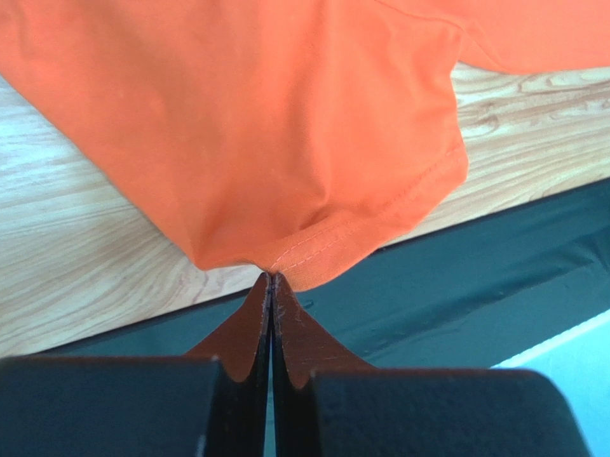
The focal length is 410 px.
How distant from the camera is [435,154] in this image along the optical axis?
0.218m

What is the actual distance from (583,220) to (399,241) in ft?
0.543

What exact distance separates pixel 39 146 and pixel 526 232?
287 mm

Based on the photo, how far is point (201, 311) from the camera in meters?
0.192

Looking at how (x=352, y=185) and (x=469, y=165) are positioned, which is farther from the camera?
(x=469, y=165)

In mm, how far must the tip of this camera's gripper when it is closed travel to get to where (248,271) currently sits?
54

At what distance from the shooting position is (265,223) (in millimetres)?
184

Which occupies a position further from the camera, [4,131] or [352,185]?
[352,185]

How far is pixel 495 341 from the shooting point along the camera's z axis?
0.301 m

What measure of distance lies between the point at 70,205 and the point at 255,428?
0.138 m

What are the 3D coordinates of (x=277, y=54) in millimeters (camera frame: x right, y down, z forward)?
(-12, -73, 172)

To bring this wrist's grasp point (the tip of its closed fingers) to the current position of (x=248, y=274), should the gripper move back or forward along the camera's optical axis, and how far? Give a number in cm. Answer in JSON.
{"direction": "forward", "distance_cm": 5.2}

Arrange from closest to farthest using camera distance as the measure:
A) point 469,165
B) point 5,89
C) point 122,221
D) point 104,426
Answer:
point 104,426
point 5,89
point 122,221
point 469,165

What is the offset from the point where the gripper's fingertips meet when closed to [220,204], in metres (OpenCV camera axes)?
(-0.025, -0.031, 0.029)

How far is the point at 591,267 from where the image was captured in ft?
1.085

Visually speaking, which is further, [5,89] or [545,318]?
[545,318]

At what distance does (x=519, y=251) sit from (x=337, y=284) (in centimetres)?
14.3

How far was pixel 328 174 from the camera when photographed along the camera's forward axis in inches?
7.47

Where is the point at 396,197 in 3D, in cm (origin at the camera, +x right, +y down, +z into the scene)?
(4.5, -1.6, 21.2)

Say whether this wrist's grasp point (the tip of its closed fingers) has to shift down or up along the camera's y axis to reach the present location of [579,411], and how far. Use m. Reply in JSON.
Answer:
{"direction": "down", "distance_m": 0.147}

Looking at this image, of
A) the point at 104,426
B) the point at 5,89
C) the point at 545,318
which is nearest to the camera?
the point at 104,426

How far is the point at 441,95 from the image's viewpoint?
0.703 feet

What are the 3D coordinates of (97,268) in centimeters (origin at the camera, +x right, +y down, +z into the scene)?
(-8.7, 1.7, 16.6)

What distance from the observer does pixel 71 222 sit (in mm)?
157

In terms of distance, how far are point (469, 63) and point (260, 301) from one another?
185 millimetres

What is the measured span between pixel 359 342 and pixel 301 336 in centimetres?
16.2

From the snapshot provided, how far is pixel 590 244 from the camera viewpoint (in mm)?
324
